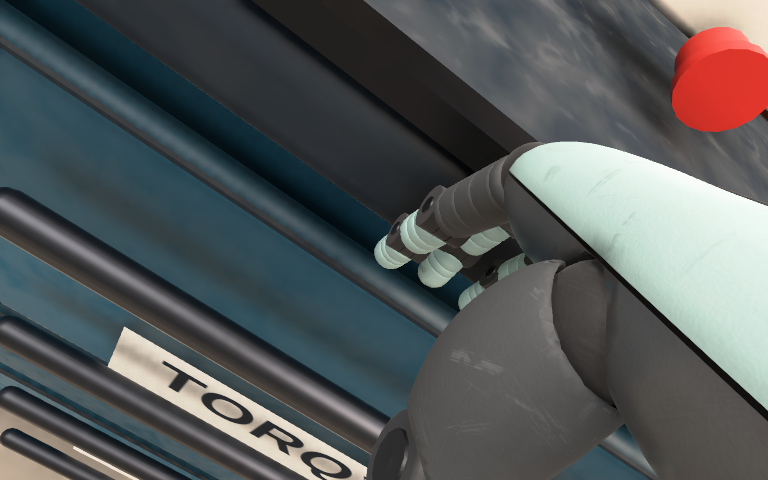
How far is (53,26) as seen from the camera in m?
0.24

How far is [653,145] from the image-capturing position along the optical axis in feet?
1.00

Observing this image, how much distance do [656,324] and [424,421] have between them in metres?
0.04

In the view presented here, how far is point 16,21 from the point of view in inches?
8.76

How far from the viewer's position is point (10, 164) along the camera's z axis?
0.28 m

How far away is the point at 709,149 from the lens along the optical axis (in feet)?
1.20

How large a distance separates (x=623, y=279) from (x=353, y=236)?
0.22 meters

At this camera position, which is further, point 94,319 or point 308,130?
point 94,319

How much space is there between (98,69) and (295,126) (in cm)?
10.8

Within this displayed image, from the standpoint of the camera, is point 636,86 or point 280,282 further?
point 636,86

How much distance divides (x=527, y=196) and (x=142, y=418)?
34.5cm

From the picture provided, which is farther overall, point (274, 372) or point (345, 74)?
point (274, 372)

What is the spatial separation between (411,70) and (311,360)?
8.35 inches

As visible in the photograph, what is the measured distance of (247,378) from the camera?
0.832ft

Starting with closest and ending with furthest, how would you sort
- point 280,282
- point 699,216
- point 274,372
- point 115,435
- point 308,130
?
point 699,216 → point 308,130 → point 274,372 → point 280,282 → point 115,435

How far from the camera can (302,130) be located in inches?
7.90

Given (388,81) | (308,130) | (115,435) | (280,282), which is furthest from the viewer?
(115,435)

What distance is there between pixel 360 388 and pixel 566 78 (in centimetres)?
22.7

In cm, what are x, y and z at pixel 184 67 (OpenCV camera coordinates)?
(-7.8, -6.8, 19.8)

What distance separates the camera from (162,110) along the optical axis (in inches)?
9.52

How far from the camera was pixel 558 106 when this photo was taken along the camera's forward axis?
0.854 feet

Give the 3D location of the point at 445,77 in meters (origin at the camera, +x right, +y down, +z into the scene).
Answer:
(0.022, -0.059, 0.182)

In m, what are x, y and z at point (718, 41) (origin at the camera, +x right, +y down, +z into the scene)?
(0.197, -0.117, 0.298)
